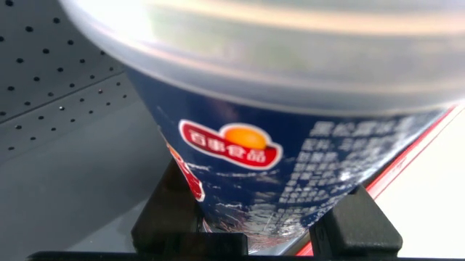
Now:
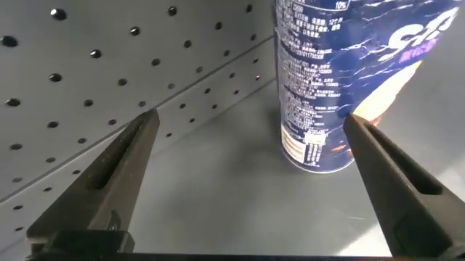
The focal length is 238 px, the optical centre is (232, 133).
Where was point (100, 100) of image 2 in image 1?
[89, 61]
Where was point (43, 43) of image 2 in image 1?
[70, 24]
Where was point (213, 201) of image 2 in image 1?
[150, 132]
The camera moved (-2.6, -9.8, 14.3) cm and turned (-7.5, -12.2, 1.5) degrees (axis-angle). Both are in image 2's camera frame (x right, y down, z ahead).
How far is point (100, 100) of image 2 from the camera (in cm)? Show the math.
Match in image 1: (89, 61)
Lens distortion: small
Corrected for the turn = (89, 61) rotated by (7.5, 12.2, -1.5) degrees = (144, 37)
Parallax in y = 37 - 100 = -63 px
Pixels from centre = 37 - 133 = -96 px
Depth = (focal length · move down - pixels from centre · move ahead) / parallax = (238 · (-9.8) - (-96) · 14.3) / (-63) = (-2332.4 - (-1372.8)) / (-63) = -959.6 / (-63) = 15.2 cm
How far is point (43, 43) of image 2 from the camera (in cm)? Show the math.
Match in image 1: (70, 24)
Lens distortion: small
Corrected for the turn = (70, 24) rotated by (7.5, 12.2, -1.5) degrees = (125, 3)
Parallax in x = 125 - 43 = 82 px
Pixels from centre = 125 - 232 = -107 px
Depth = (focal length · move right - pixels from centre · move ahead) / parallax = (238 · (-2.6) - (-107) · 14.3) / 82 = (-618.8 - (-1530.1)) / 82 = 911.3 / 82 = 11.1 cm
